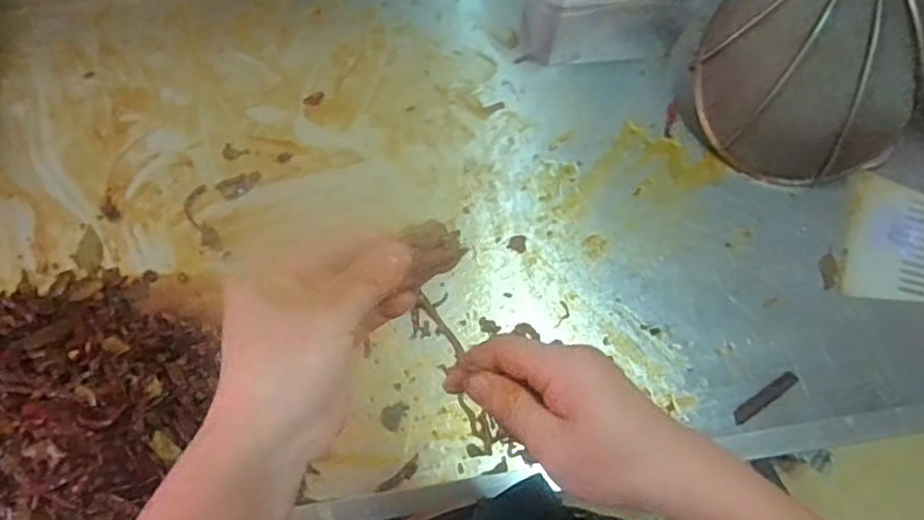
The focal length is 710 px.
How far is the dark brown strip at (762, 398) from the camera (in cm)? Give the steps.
Opposite edges: (734, 420), (797, 375)
Actual span ~ 9.3 cm
Span in the image = sqrt((797 - 734)**2 + (420 - 375)**2) = 77 px
Depth = focal length * actual span / span in the image = 710 * 9.3 / 77 = 85.8 cm
